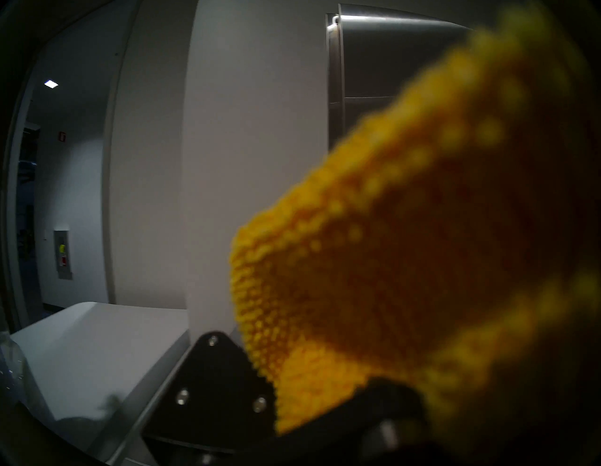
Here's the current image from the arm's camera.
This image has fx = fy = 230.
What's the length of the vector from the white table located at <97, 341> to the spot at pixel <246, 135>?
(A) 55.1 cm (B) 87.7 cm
(A)
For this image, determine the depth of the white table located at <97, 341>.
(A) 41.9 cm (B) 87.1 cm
(A)
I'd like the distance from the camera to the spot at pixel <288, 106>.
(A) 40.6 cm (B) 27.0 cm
(A)
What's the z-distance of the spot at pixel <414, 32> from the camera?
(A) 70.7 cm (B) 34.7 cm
(B)
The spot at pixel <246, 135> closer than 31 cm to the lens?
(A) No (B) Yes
(A)
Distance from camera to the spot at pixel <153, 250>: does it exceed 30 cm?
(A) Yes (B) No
(A)
